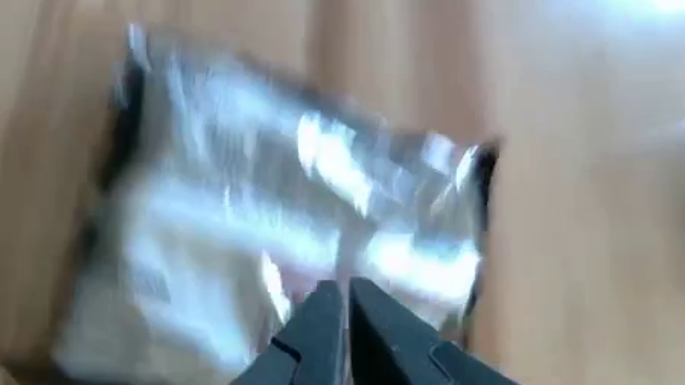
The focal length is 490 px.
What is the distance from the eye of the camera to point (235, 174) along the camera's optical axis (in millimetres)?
164

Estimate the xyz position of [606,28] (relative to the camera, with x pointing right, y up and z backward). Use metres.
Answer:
(0.138, 0.086, -0.275)

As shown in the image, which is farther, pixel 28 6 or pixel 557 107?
pixel 557 107

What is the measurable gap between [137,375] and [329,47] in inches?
5.45

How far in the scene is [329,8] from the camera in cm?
20.6

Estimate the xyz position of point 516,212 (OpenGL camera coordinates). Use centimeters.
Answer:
(7.3, -0.9, -21.5)

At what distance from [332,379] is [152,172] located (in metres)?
0.111

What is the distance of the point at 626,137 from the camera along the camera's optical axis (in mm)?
256

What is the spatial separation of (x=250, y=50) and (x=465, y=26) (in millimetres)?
105

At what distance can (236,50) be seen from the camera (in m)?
0.183

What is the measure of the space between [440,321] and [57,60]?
160mm

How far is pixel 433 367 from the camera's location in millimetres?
66

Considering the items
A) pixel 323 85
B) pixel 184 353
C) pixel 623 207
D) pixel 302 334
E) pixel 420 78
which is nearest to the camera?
pixel 302 334

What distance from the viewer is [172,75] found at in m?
0.162

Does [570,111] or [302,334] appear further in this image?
[570,111]

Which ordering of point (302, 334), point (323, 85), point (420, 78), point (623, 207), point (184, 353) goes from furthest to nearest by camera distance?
point (623, 207), point (420, 78), point (323, 85), point (184, 353), point (302, 334)

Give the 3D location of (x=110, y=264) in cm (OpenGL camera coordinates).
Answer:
(-6.9, -2.1, -14.1)

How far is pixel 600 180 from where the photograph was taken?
240 millimetres

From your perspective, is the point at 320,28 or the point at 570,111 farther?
the point at 570,111

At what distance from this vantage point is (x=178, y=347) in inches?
5.60

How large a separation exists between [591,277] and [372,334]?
175mm

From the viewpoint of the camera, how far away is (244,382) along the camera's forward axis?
2.41 inches

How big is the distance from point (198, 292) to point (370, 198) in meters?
0.070
